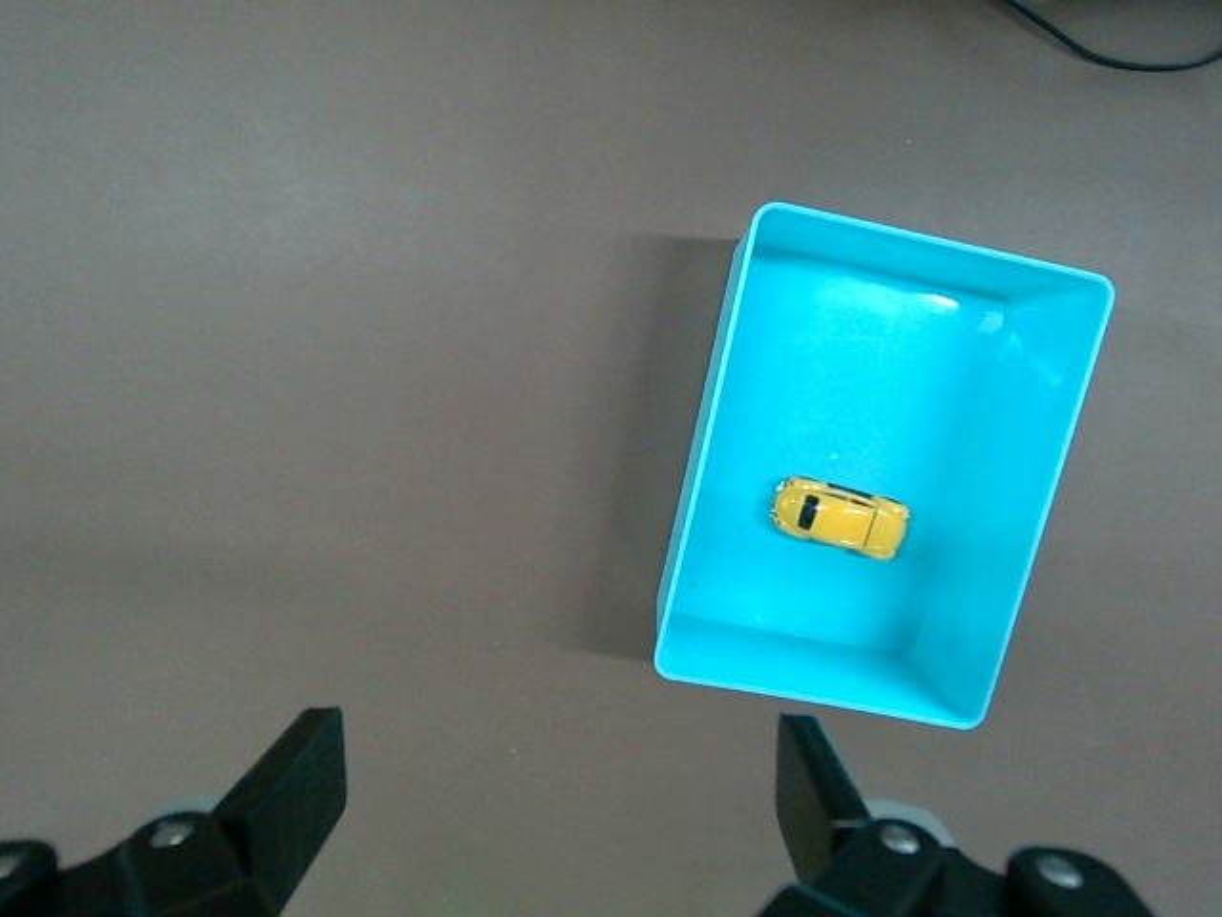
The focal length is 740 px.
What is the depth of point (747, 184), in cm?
54.9
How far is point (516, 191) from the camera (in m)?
0.545
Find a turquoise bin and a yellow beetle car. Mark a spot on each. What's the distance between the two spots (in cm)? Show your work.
Turquoise bin: at (909, 367), depth ≈ 57.4 cm
Yellow beetle car: at (816, 511), depth ≈ 55.0 cm
Gap in the image plane ≈ 13.6 cm
Depth gap = 57.4 - 55.0 = 2.4 cm
Distance = sqrt(gap in the image plane^2 + depth gap^2) = sqrt(13.6^2 + 2.4^2) = 13.8 cm
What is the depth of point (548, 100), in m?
0.535
